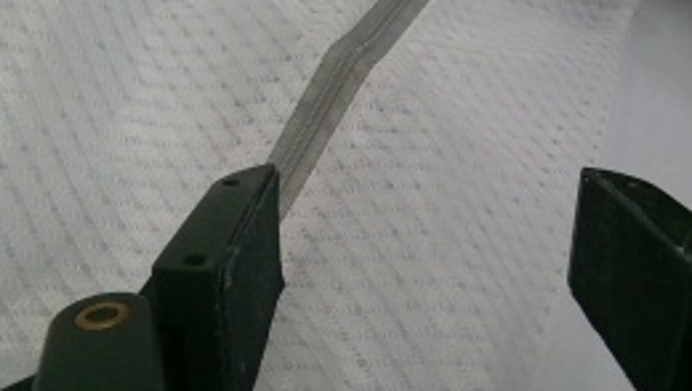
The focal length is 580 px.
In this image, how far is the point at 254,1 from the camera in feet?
0.594

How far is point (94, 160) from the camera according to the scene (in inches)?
5.82

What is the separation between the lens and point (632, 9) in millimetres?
246

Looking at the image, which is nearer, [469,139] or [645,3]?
[469,139]

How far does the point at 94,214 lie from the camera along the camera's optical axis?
0.142m

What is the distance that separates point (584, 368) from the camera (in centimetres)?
16.4

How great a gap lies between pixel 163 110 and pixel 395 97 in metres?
0.071

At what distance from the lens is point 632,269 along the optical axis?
8.5 cm

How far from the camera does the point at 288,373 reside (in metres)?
0.139

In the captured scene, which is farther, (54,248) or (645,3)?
(645,3)

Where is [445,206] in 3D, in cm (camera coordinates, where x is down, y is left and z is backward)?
(0.3, -3.0, -17.3)

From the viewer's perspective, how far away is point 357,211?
16.4 centimetres

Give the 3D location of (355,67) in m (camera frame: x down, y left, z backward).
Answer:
(-0.041, -0.003, -0.184)

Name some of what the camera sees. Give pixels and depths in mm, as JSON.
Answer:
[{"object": "zipper tape", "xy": [365, 57], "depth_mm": 187}]

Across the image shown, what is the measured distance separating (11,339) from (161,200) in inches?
1.76

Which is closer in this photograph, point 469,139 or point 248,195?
point 248,195

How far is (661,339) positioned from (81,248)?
12.2 centimetres
